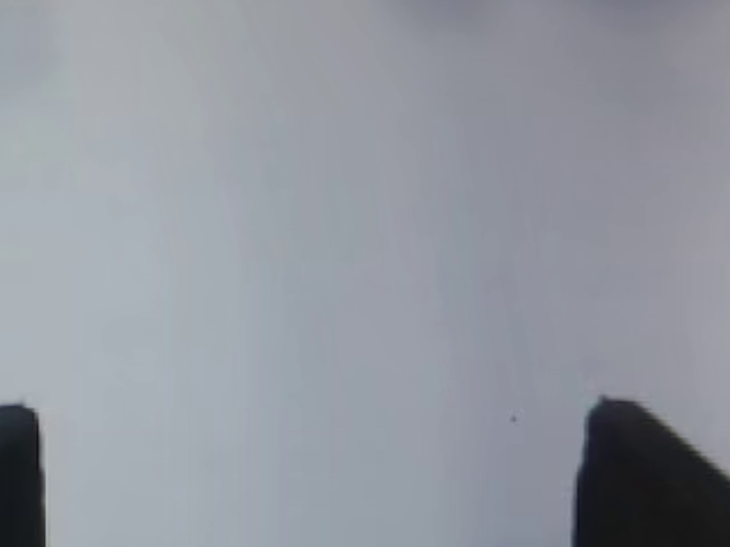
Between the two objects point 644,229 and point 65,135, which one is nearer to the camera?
point 65,135

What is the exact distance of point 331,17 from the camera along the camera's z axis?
267 mm

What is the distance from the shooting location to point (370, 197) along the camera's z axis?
0.277 metres

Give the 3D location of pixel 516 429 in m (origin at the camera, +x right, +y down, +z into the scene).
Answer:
(0.038, 0.039, 0.294)

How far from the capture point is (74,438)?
282mm

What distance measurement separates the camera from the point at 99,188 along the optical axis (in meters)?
0.270

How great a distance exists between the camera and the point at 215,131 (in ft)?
0.886

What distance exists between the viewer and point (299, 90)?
270 mm

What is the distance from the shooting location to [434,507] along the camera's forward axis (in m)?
0.296

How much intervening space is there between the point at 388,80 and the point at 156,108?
57 mm

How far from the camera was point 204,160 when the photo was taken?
0.271 metres

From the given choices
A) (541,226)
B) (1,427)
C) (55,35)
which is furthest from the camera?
(541,226)

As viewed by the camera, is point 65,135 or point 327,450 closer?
point 65,135

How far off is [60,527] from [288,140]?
0.374 ft

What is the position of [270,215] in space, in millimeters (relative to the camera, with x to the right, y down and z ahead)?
(-23, -14, 276)

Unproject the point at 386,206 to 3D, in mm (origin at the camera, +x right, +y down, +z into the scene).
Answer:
(5, -17, 278)

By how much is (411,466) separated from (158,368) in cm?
6.9

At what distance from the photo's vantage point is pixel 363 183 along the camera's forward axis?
277 millimetres

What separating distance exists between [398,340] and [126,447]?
0.074 metres

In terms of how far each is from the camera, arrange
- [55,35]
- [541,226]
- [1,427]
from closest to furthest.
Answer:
[1,427]
[55,35]
[541,226]

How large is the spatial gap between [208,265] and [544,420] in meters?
0.094

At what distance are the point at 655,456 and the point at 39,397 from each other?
20.4 centimetres
